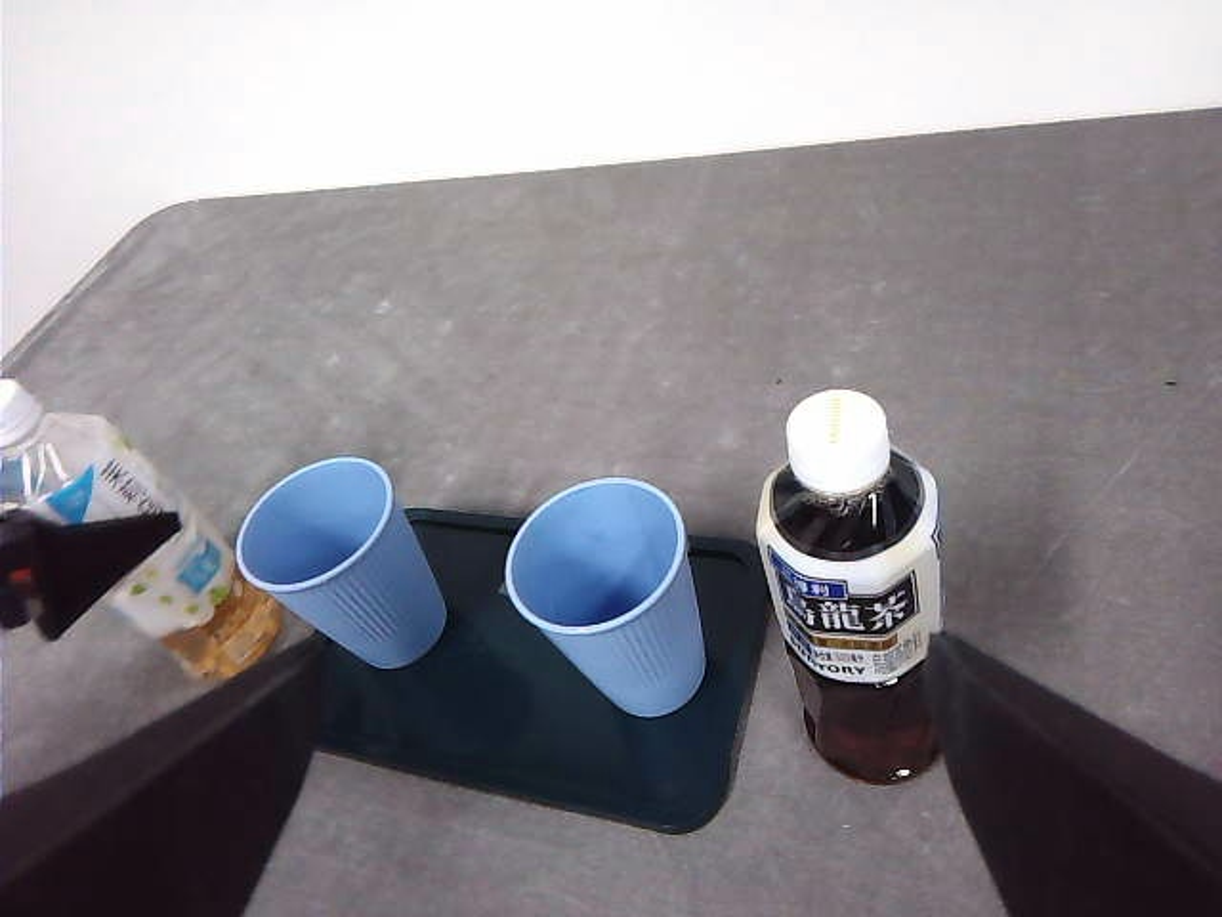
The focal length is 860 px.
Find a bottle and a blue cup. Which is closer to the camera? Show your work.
Bottle: pixel (846, 526), depth ~ 27.2 cm
Blue cup: pixel (329, 543), depth ~ 47.6 cm
Compare the depths: 27.2 < 47.6
Closer to the camera: bottle
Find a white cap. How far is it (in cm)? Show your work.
Pixel: (837, 438)
Edge pixels: (838, 390), (838, 493)
Size in the image = 493 - 390 = 103 px
Physical size ~ 3.2 cm
Distance from the camera = focal length * physical size / size in the image = 860 * 3.2 / 103 = 26.7 cm
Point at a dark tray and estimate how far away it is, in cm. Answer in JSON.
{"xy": [493, 715], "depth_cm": 45.3}
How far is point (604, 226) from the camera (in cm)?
73.3
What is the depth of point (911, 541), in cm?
27.3
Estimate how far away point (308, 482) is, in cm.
46.0
